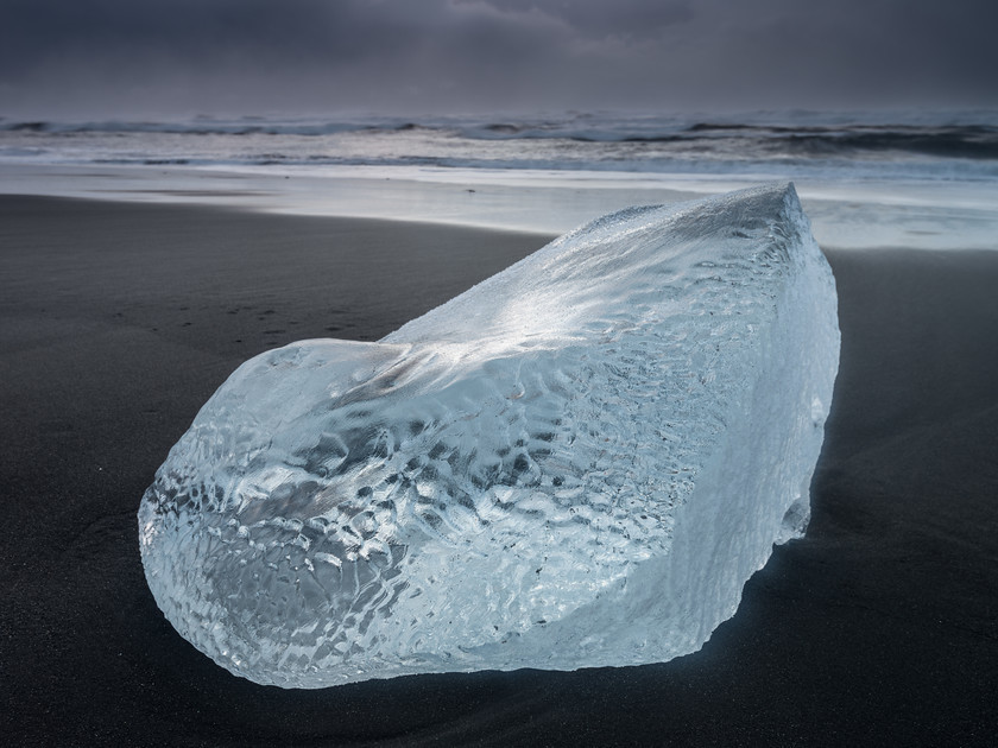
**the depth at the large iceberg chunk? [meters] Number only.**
1.23

